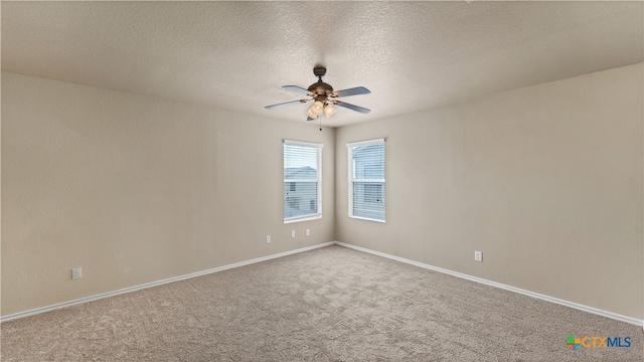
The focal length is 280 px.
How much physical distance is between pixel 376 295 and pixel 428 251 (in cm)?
140

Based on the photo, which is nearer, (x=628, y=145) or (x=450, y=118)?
(x=628, y=145)

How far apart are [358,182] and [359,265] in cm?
169

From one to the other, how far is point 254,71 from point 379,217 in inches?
130

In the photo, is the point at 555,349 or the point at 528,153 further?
the point at 528,153

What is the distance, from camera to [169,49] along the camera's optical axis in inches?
91.4

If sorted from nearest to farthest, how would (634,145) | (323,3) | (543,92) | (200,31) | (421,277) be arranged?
1. (323,3)
2. (200,31)
3. (634,145)
4. (543,92)
5. (421,277)

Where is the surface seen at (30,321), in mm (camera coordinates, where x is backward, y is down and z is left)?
(-2721, 1368, 2840)

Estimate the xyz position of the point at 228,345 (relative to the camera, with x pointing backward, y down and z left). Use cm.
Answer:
(-229, 135, 76)

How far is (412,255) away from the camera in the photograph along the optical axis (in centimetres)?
445

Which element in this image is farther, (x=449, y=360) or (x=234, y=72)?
(x=234, y=72)

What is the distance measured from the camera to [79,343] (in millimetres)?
2344

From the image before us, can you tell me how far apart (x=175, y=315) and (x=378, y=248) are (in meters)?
3.28

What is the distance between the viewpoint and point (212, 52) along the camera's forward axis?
2383mm

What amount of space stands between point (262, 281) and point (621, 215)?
13.1ft

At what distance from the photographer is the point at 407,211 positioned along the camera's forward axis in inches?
178

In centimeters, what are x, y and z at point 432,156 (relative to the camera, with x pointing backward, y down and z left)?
(-421, -37, -166)

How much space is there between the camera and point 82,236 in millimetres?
3143

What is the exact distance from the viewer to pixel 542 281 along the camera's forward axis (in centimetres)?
316

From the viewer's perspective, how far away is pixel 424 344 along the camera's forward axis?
2.31 metres

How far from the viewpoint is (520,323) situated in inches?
103

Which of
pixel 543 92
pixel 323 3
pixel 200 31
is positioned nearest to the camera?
pixel 323 3

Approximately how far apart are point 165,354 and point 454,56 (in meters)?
3.45
